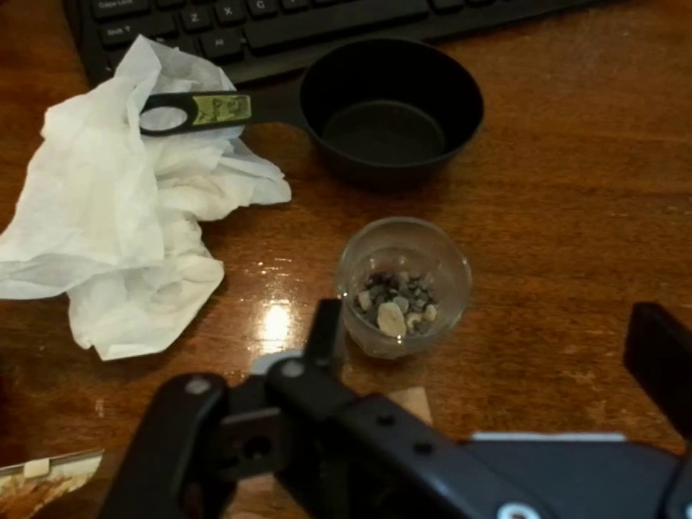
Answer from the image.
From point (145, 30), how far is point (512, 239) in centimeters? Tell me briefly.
Measured point to point, point (145, 30) and point (512, 239) are 22.6 cm apart.
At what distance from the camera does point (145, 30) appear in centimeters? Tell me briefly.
Point (145, 30) appears at a camera distance of 29.2 cm.
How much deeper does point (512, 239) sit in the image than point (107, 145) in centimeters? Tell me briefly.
Point (512, 239) is more remote from the camera than point (107, 145) by 4.1 cm.
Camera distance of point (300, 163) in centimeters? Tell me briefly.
The distance between the lens and point (300, 163) is 28.7 cm.
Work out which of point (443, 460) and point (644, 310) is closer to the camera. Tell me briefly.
Between point (443, 460) and point (644, 310), the one that comes first in depth is point (443, 460).
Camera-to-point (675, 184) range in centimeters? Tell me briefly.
Point (675, 184) is at a depth of 29.8 cm.
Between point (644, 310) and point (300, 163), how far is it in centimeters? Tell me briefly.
The 3D distance between point (300, 163) and point (644, 310) comes to 19.1 cm.
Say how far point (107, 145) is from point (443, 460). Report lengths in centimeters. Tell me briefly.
Between point (107, 145) and point (443, 460), the distance is 21.1 cm.
